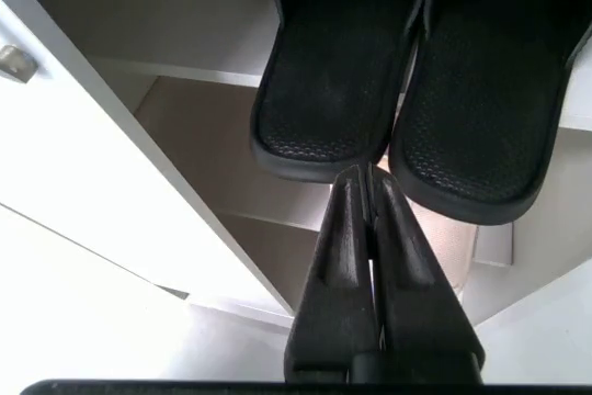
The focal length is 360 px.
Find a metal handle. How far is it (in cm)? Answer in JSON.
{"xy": [13, 65], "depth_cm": 15.3}
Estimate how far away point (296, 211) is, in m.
0.451
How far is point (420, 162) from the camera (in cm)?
18.1
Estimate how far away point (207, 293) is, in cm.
61.6
